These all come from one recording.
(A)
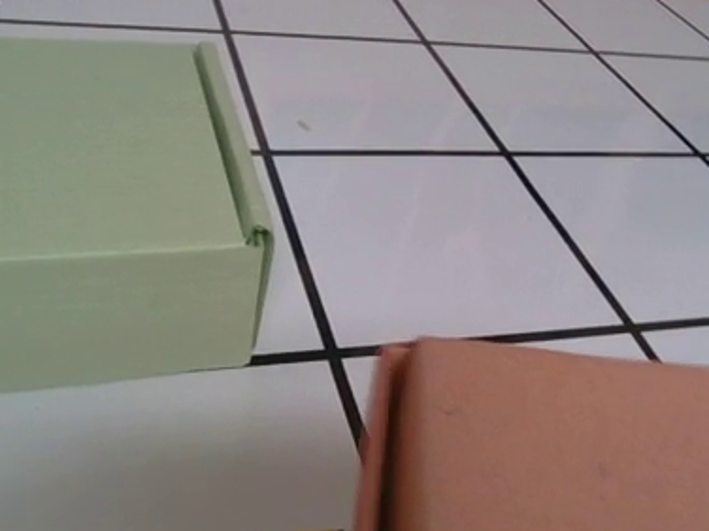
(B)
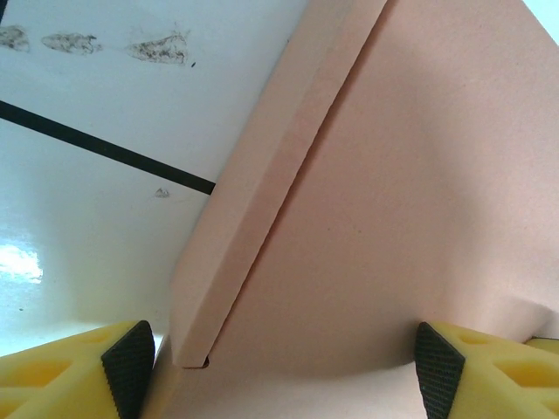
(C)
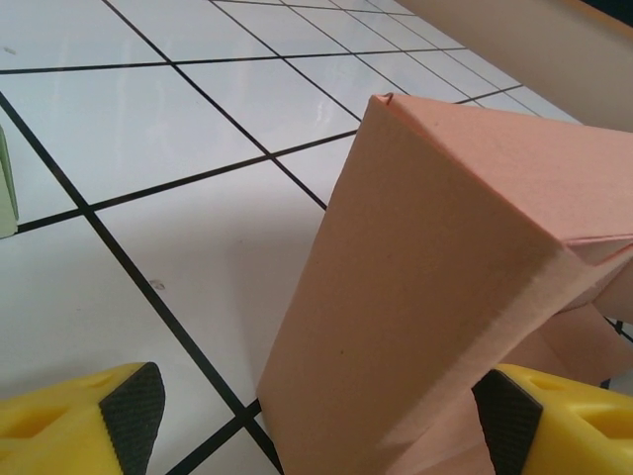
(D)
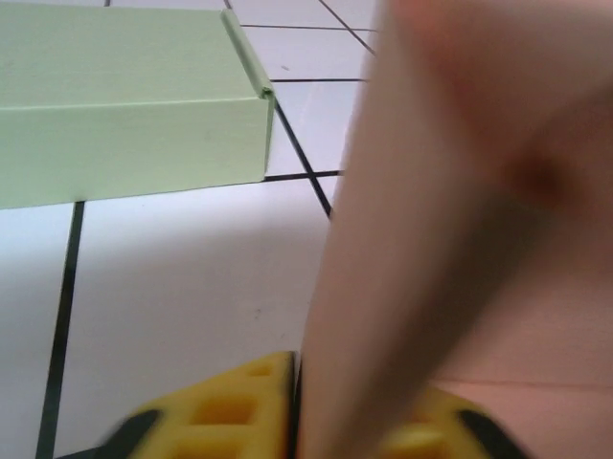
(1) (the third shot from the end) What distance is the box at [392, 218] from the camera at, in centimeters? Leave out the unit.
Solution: 8.9
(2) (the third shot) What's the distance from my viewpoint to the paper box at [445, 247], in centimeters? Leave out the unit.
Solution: 5.6
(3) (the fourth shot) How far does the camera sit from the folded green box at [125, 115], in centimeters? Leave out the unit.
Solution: 13.4
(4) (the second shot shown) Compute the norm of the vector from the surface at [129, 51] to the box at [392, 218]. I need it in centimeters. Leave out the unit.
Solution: 8.0
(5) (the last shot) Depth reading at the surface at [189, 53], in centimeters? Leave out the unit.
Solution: 16.7
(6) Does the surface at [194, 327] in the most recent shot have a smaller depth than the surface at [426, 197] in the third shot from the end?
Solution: Nope
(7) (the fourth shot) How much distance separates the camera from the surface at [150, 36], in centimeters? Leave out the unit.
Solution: 17.4
